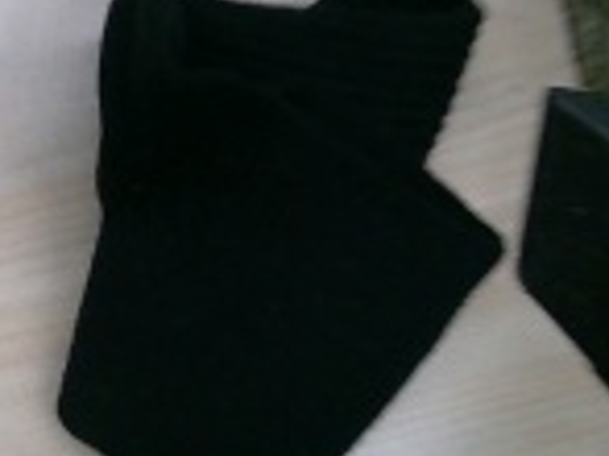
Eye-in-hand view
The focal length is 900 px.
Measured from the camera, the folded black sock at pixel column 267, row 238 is 7.5 in away.
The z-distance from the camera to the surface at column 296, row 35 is 7.5 in.
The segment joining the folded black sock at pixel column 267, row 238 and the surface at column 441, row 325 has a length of 1.7 in.
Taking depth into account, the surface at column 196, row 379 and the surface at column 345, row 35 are 3.1 in apart.
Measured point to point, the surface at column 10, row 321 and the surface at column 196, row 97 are 2.3 in apart.
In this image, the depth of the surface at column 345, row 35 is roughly 7.6 in.
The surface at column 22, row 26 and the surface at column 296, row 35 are 2.3 in apart.
